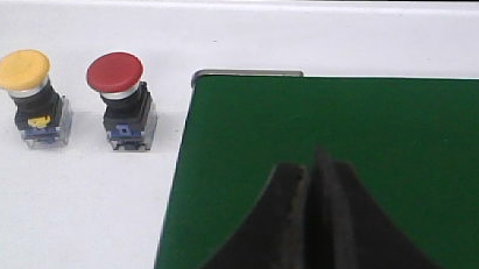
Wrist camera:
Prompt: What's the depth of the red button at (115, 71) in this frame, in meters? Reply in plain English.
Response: In camera coordinates, the red button at (115, 71) has a depth of 0.403 m.

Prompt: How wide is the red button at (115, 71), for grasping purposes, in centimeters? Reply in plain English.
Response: The width of the red button at (115, 71) is 3.7 cm.

